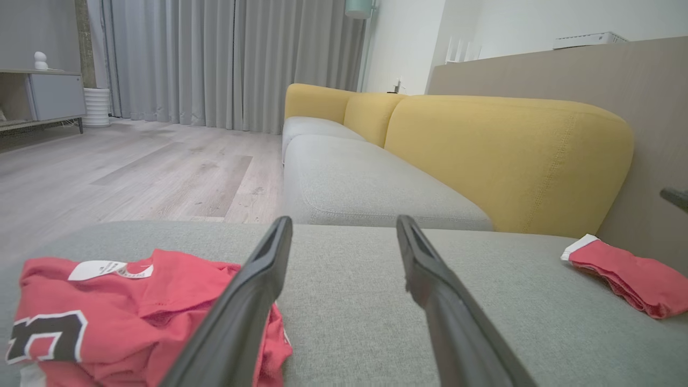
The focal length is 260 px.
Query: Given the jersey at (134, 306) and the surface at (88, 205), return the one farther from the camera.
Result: the surface at (88, 205)
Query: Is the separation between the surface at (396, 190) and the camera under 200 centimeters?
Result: yes
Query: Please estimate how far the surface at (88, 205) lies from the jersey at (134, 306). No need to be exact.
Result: 132 centimeters
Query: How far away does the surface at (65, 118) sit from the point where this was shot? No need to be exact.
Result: 188 centimeters
